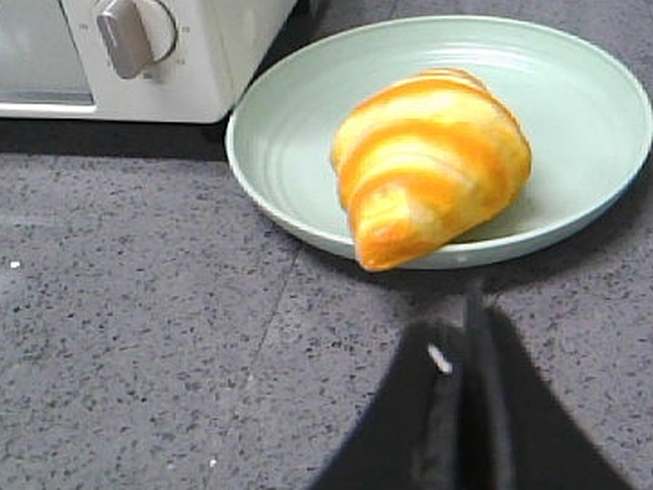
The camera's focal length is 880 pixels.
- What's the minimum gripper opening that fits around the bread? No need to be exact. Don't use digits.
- seventy-six millimetres
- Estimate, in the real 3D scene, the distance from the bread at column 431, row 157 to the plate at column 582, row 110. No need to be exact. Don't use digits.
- one hundred thirty-five millimetres
